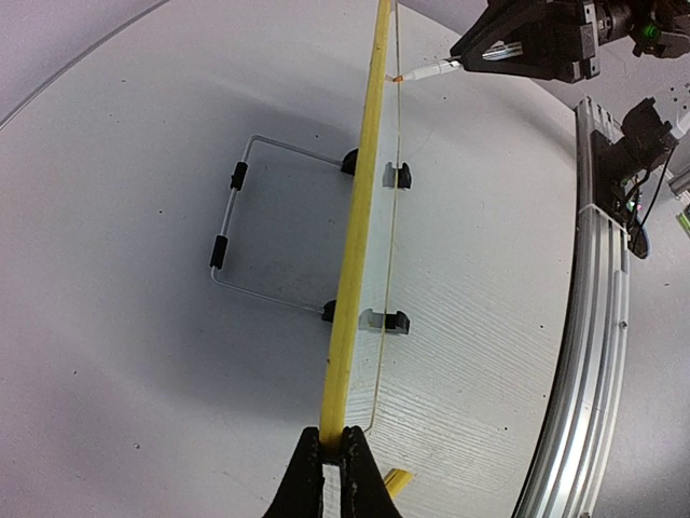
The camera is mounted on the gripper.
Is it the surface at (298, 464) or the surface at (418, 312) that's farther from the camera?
the surface at (418, 312)

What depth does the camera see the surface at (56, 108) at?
33.2 cm

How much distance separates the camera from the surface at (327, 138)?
39.0 cm

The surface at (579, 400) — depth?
31.7 cm

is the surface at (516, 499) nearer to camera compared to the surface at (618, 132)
yes

